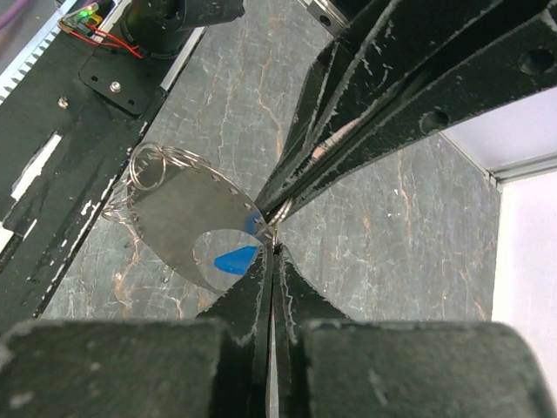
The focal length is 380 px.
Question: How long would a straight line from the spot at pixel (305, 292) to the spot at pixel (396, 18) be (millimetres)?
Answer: 80 millimetres

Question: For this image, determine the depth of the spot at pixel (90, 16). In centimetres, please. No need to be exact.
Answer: 39 centimetres

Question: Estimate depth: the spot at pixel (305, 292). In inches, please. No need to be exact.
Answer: 4 inches

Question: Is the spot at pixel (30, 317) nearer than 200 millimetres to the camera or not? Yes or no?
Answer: No

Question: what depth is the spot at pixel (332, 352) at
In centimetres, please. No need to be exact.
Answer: 3 centimetres

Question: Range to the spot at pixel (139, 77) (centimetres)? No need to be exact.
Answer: 40 centimetres

